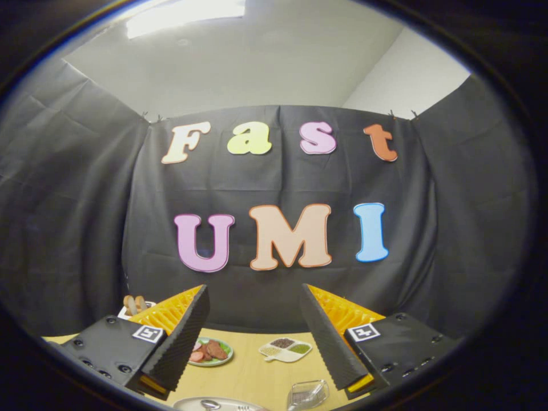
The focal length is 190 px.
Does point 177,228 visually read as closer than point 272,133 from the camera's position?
Yes

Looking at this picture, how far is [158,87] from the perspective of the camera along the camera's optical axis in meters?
1.43

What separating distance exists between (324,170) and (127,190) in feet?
3.40

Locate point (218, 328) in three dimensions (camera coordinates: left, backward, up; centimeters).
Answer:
(23.6, -63.3, -62.9)

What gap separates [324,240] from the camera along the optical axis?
70.7 cm

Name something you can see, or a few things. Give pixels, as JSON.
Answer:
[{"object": "wooden table", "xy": [256, 371]}, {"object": "white divided dish", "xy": [288, 352]}, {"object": "silvery plate", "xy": [228, 407]}, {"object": "wire cutlery holder", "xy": [308, 394]}]

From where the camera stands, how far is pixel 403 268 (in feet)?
2.10

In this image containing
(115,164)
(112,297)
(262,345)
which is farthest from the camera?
(115,164)

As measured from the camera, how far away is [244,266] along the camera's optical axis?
2.301 ft

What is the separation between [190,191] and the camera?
31.01 inches

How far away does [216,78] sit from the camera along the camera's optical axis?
1.53m

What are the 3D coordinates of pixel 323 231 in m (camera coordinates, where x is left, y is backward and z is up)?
(-0.196, -0.715, -0.116)

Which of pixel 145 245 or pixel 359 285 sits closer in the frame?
pixel 359 285

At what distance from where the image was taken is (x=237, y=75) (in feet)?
5.03

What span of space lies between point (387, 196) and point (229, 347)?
0.93m

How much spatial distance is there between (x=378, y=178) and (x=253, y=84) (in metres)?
1.85

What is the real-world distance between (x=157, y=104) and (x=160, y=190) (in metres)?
1.89

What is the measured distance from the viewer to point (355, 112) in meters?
0.85
